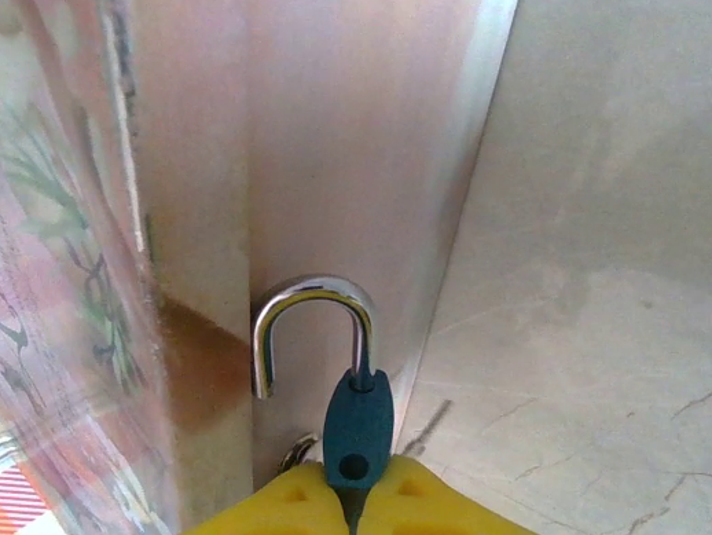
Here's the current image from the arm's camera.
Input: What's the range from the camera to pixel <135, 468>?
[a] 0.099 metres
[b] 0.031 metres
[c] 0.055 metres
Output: [a]
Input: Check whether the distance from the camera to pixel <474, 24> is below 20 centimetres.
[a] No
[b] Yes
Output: [b]
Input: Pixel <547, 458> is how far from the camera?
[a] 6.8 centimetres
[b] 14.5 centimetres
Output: [b]
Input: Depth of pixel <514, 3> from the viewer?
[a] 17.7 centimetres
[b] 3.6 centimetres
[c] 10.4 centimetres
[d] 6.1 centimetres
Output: [c]
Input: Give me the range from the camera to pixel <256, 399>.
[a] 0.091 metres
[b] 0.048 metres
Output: [a]
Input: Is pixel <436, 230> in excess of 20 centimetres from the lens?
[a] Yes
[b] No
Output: [b]
